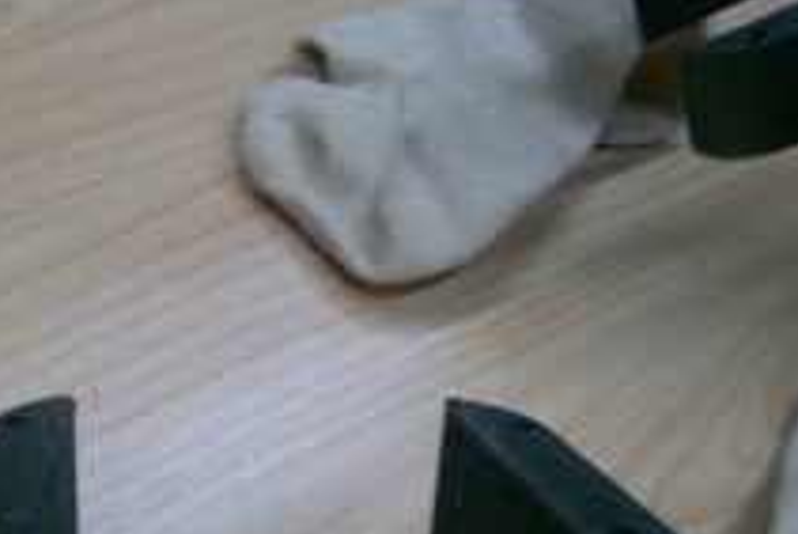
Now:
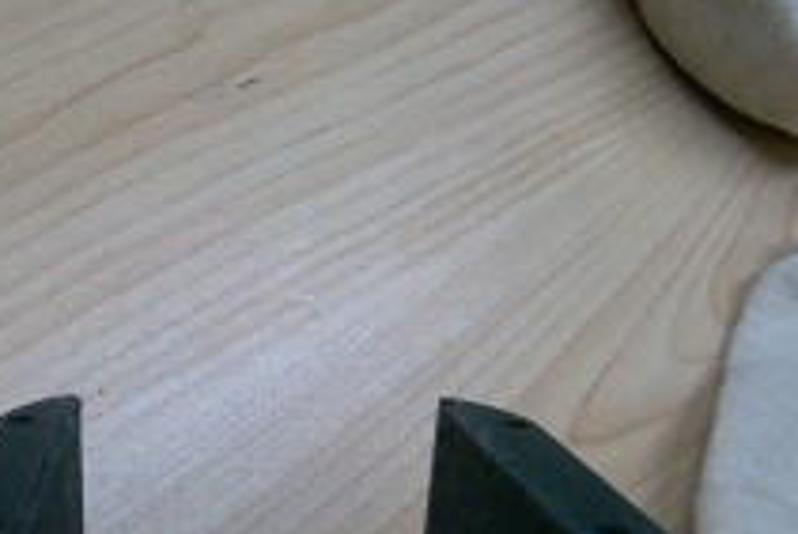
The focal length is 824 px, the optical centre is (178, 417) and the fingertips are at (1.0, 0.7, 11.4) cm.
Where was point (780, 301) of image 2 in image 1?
out of view
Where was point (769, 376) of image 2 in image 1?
out of view
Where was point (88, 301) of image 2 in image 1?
[231, 362]
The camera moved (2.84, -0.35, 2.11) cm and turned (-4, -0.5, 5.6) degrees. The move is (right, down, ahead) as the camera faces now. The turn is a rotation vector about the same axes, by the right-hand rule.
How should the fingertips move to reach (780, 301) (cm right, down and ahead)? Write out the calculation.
Same point in image 1: out of view, so can't triangulate
Estimated depth ≈ 16.3 cm
Right of the camera ≈ 12.1 cm
Down from the camera ≈ -2.3 cm
Offset = (right, down, depth) - fingertips = (12.1, -2.3, 16.3) - (1.0, 0.7, 11.4) = (11.1, -3.0, 4.9) cm
Between the fingers? no
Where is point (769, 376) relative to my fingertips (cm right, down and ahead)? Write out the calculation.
Same point in image 1: out of view, so can't triangulate
Estimated depth ≈ 15.5 cm
Right of the camera ≈ 11.3 cm
Down from the camera ≈ -0.8 cm
Offset = (right, down, depth) - fingertips = (11.3, -0.8, 15.5) - (1.0, 0.7, 11.4) = (10.3, -1.5, 4.1) cm
Between the fingers? no
